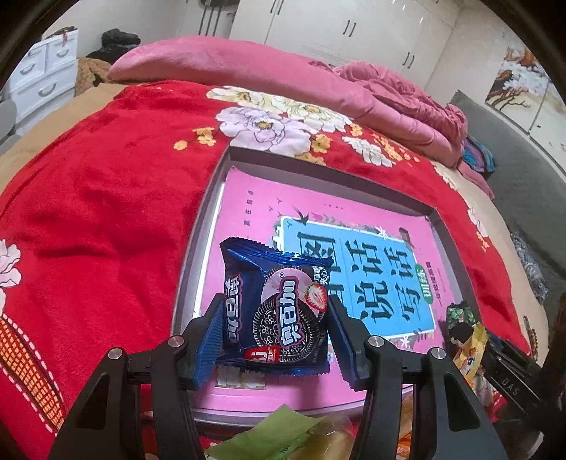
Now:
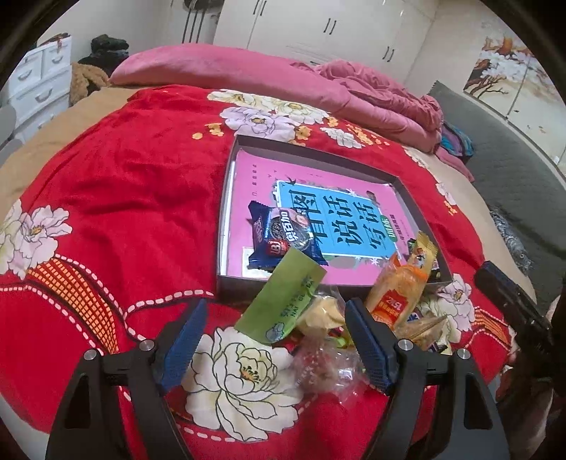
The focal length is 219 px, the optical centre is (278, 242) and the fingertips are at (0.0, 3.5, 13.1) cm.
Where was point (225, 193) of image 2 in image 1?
[195, 241]
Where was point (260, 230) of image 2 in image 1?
[238, 325]
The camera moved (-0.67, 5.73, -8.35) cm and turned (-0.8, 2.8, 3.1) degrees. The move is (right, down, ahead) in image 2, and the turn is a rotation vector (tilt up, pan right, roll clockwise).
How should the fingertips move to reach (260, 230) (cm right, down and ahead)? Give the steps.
In image 1: (238, 325)
Lens distortion: small
With the camera's turn undone = (238, 325) rotated by (0.8, -2.8, -3.1) degrees = (232, 325)
Disparity in y = 325 - 230 = 95 px
Pixels from centre = 325 - 242 = 83 px
Depth = (focal length * move down - pixels from centre * move ahead) / disparity = (219 * 5.73 - 83 * (-8.35)) / 95 = (1254.87 - (-693.05)) / 95 = 1947.92 / 95 = 20.5 cm
Right of the camera = (x - centre x) * depth / focal length = (260 - 278) * 20.5 / 219 = -1.7 cm
Down from the camera = (y - centre y) * depth / focal length = (230 - 242) * 20.5 / 219 = -1.1 cm
From the fingertips = (right, down, depth) - fingertips = (-1.7, -1.1, 20.5) - (0.0, 3.5, 13.1) = (-1.7, -4.6, 7.4) cm
Between the fingers? no
